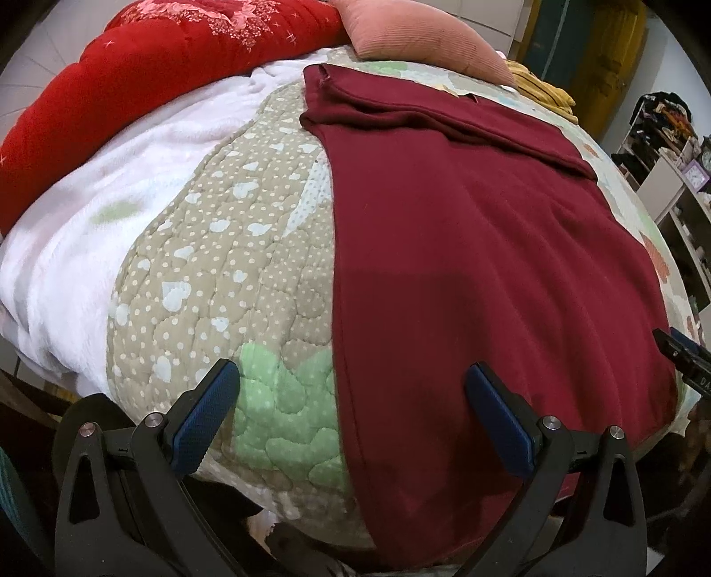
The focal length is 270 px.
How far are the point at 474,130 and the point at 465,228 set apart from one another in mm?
156

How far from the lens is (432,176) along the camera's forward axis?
0.581 feet

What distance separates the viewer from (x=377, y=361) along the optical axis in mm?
113

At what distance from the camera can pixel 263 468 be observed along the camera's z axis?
0.096 metres

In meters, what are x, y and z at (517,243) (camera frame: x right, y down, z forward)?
(0.106, -0.030, 0.151)

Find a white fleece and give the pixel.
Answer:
[89, 213]

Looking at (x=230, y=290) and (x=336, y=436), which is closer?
(x=336, y=436)

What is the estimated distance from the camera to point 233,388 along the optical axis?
0.333ft

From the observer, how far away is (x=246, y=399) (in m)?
0.107

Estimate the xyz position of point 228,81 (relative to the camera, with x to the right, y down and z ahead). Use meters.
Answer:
(-0.200, -0.339, 0.312)

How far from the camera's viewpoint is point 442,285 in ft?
0.430

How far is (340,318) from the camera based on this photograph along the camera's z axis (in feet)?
0.403

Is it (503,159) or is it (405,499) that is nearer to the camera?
(405,499)

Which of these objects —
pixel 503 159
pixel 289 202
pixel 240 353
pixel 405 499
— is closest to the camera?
pixel 405 499

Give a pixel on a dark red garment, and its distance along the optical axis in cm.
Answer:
(480, 249), 14.0 cm

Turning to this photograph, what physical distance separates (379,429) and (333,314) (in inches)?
2.19

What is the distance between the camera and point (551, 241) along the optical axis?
15.9 cm

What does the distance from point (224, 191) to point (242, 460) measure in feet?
0.547

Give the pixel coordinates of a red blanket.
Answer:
(147, 76)

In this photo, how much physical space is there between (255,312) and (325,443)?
0.224 ft
